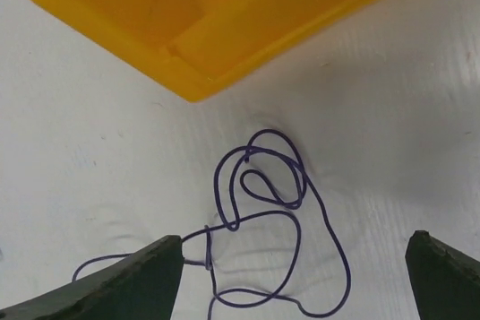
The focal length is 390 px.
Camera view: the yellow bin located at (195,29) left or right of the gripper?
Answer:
Should be left.
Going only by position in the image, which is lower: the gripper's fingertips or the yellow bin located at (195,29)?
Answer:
The gripper's fingertips are lower in the image.
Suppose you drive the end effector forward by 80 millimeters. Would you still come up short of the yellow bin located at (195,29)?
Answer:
no
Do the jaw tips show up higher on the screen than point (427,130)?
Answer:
No.
